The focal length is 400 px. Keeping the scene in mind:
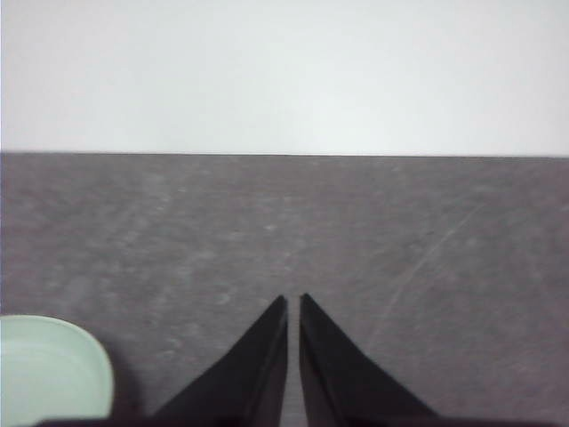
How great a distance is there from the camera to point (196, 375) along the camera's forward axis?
285 mm

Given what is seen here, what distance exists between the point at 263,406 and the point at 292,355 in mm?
232

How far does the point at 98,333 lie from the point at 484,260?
37.0cm

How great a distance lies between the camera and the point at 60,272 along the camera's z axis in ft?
1.311

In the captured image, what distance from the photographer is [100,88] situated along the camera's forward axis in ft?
2.244

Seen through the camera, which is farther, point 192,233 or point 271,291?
point 192,233

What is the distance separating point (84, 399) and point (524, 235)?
0.459 meters

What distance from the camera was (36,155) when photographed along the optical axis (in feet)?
2.389

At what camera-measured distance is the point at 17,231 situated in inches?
18.68

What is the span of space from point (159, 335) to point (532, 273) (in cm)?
35.2

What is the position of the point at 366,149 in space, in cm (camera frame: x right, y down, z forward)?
(13.3, -11.2, 71.1)

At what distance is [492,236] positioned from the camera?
0.464 metres

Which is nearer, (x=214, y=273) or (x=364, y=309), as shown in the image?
(x=364, y=309)

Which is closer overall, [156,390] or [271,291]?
[156,390]

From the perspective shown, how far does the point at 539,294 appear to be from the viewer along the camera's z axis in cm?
36.6

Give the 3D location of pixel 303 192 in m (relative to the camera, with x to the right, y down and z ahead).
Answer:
(0.017, -0.029, 0.581)

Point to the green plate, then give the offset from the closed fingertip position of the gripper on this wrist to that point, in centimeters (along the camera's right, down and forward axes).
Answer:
[48,368], offset (-17.0, 7.9, 15.6)

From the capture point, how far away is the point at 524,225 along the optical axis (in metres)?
0.486
